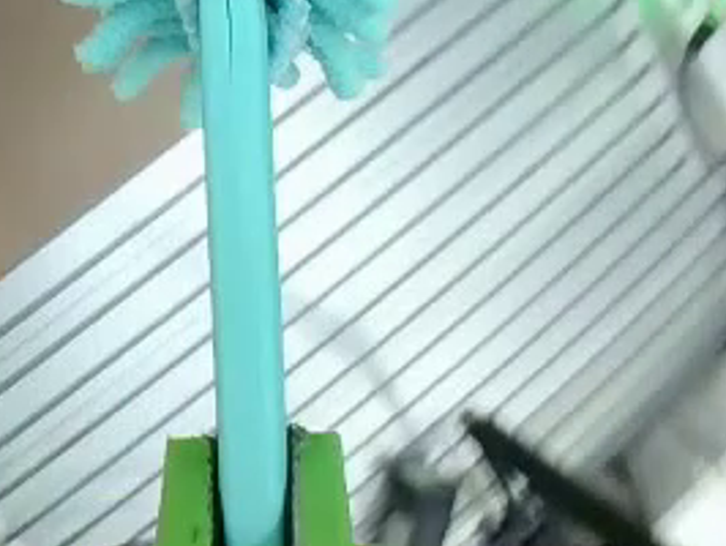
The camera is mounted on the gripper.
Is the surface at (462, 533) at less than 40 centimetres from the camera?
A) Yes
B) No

B)

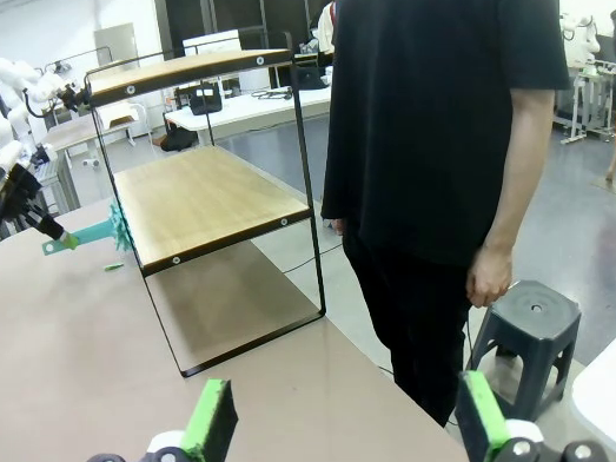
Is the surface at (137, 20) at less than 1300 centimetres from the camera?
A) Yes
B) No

A)

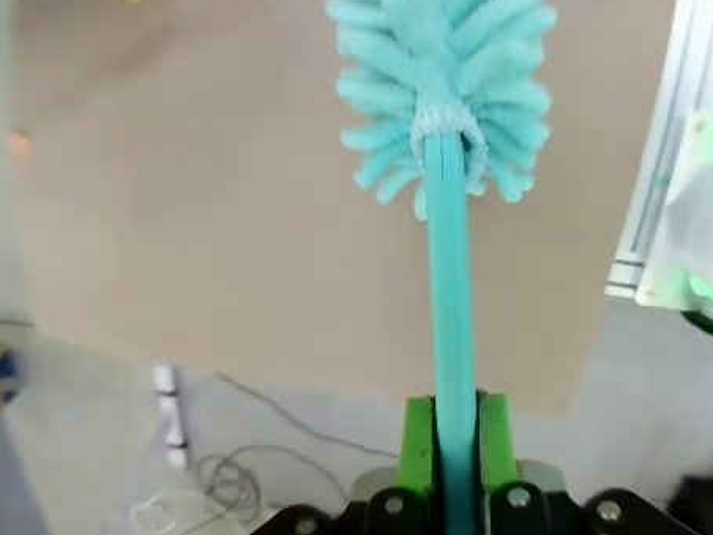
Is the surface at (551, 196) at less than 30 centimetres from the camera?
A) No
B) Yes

A)

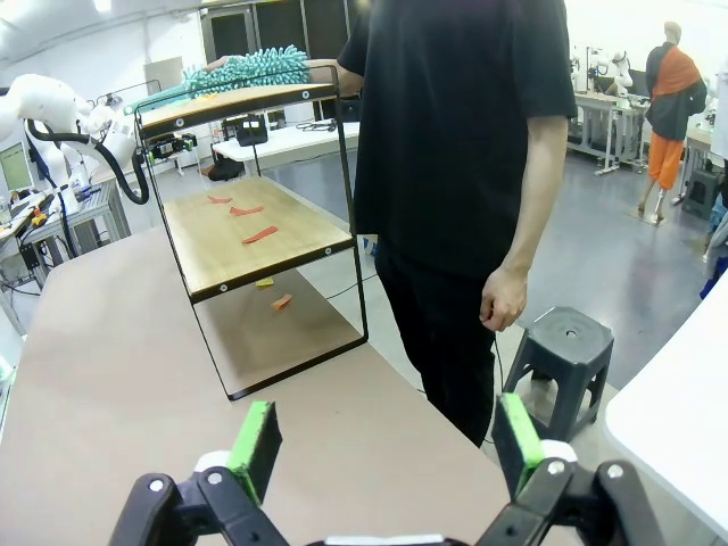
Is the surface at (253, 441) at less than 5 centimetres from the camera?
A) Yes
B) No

B)

